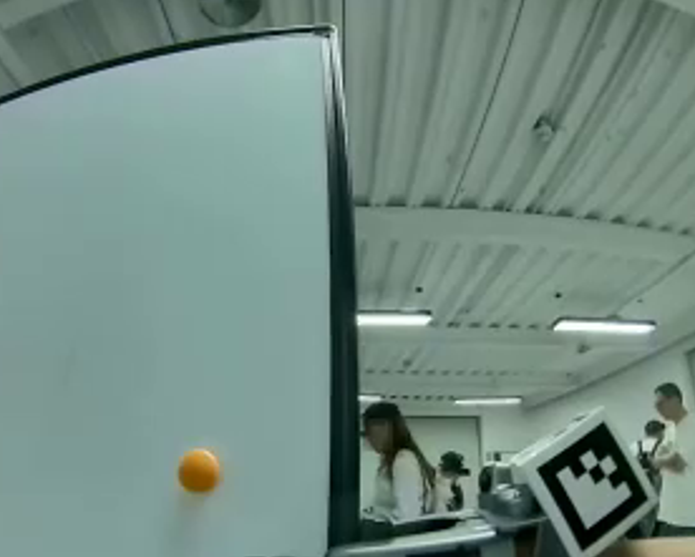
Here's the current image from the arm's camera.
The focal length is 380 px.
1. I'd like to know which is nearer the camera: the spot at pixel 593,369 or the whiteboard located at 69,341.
the whiteboard located at 69,341
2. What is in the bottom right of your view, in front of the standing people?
It's a tilted white cube with a black and white square marker on its face.
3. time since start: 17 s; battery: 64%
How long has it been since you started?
17 seconds
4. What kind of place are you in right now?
I'm indoors, in a large room with a corrugated ceiling and strip lights.
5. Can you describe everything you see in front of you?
A large pale panel with a dark edge fills the left side of my view, with a round orange object near its bottom. To the right, several people are in a bright room, including one with long hair and a dark cap. A white cube with a black and white marker is in the lower right, and strip lights hang below a ridged ceiling.
